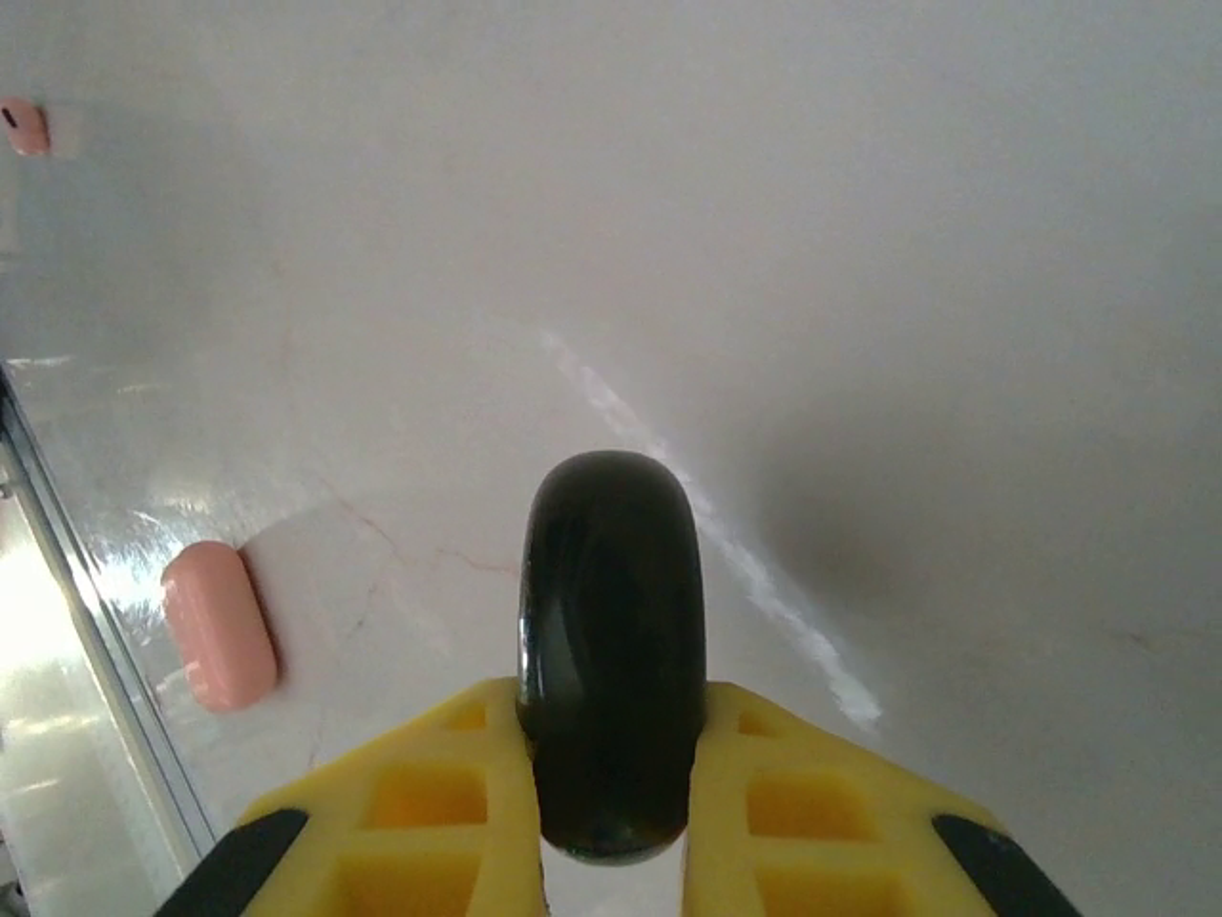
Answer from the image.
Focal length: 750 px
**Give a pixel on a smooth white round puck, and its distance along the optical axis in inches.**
The camera can't see the smooth white round puck from here.

**Locate the glossy black rounded puck and estimate the distance from the camera (inches).**
611,612, 3 in

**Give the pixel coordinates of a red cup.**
I can't spot any red cup.

